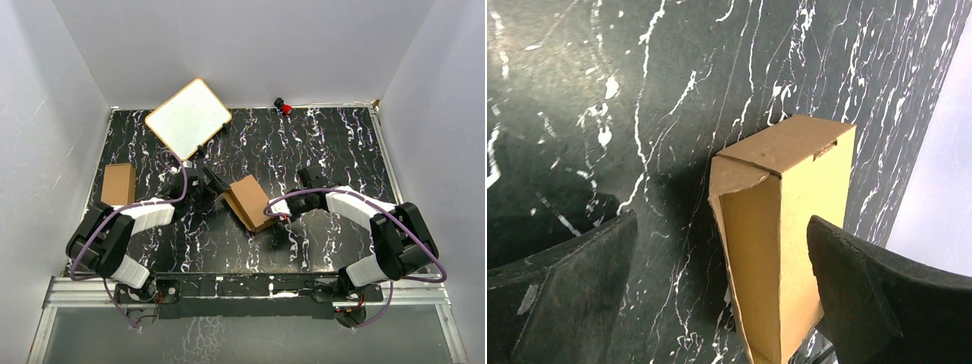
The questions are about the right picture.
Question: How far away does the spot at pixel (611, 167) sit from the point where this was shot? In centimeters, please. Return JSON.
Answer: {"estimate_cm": 14.2}

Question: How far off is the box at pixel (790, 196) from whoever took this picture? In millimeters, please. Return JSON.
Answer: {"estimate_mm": 167}

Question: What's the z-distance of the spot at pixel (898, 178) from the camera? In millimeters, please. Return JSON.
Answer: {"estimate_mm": 546}

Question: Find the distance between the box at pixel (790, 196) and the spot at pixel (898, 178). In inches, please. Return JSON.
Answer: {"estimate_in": 18.7}

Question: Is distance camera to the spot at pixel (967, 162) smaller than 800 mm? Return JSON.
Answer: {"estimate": true}

